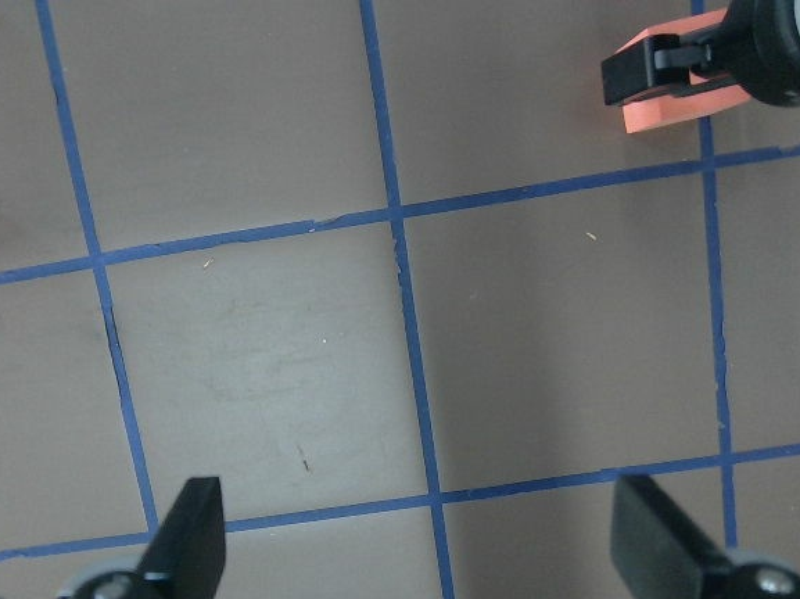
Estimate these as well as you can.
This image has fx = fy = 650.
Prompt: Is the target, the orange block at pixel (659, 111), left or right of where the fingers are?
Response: Right.

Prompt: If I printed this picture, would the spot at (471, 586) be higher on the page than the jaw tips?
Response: No.

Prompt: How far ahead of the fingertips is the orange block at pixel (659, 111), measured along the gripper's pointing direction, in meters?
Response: 0.314m.

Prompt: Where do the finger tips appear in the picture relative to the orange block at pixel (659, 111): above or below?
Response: Below.

